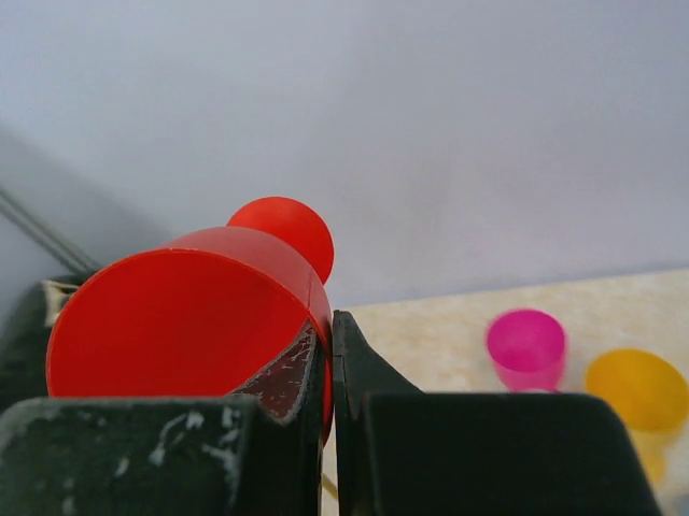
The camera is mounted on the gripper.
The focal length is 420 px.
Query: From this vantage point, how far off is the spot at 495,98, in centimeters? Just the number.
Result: 50.3
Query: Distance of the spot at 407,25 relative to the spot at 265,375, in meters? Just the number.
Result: 0.481
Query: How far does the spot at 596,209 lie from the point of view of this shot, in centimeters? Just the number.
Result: 58.2
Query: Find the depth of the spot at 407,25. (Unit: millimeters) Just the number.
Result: 465
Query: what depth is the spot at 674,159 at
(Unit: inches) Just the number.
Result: 20.2
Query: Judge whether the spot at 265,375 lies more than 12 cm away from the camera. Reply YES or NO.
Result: NO
